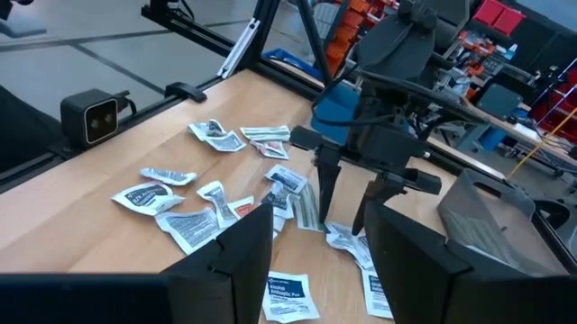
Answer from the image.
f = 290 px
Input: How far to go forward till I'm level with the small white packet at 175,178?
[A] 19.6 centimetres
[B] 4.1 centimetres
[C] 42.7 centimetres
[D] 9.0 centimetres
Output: A
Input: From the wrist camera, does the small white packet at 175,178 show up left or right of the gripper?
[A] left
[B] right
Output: A
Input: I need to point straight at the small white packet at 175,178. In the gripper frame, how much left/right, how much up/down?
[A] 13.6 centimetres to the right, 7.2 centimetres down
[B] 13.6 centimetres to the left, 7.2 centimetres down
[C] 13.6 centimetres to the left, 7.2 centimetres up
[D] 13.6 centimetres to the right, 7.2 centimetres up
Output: B
